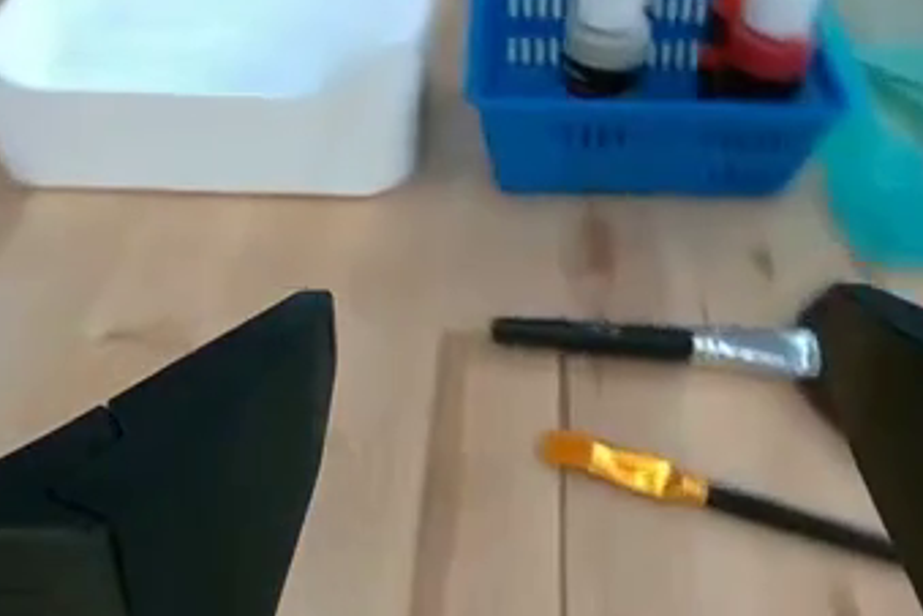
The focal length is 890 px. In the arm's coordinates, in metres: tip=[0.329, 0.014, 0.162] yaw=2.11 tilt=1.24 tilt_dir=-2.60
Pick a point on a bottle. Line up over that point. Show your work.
Bottle: pixel (605, 55)
Going straight down, the gripper lands: below the image
Error right in the image ≈ 0.022 m
Error up in the image ≈ 0.221 m
Image right, in the arm's axes = (cos(yaw), sin(yaw)) = (cos(2.11), sin(2.11)) = (-0.513, 0.858)
Image up, in the arm's axes = (-sin(yaw), cos(yaw)) = (-0.858, -0.513)
Move = error right × image right + error up × image up = 0.022 × (-0.513, 0.858) + 0.221 × (-0.858, -0.513) = (-0.201, -0.094) m
New position = tip + move = (0.329, 0.014) + (-0.201, -0.094) = (0.128, -0.080) m
Length of the move = √((-0.201)² + (-0.094)²) = 0.222 m
Lined up already (within 0.02 m)? 0.222 ≥ 0.02, so no
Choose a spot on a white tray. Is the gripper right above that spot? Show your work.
White tray: pixel (191, 58)
Going straight down, the gripper lands: below the image
Error right in the image ≈ -0.176 m
Error up in the image ≈ 0.310 m
Image right, in the arm's axes = (cos(yaw), sin(yaw)) = (cos(2.11), sin(2.11)) = (-0.513, 0.858)
Image up, in the arm's axes = (-sin(yaw), cos(yaw)) = (-0.858, -0.513)
Move = error right × image right + error up × image up = -0.176 × (-0.513, 0.858) + 0.310 × (-0.858, -0.513) = (-0.176, -0.310) m
New position = tip + move = (0.329, 0.014) + (-0.176, -0.310) = (0.153, -0.296) m
Length of the move = √((-0.176)² + (-0.310)²) = 0.356 m
Lined up (within 0.02 m)? 0.356 ≥ 0.02, so no
